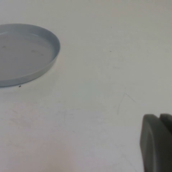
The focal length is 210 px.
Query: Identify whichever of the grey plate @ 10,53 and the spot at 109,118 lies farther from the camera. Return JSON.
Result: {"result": "grey plate @ 10,53"}
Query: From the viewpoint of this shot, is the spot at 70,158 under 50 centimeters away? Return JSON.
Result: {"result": true}
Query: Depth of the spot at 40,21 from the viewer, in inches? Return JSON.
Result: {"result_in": 20.0}
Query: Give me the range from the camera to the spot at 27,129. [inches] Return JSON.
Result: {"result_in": 10.7}
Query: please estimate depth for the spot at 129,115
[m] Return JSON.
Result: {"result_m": 0.301}
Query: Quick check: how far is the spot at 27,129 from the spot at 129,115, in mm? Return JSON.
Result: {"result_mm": 139}
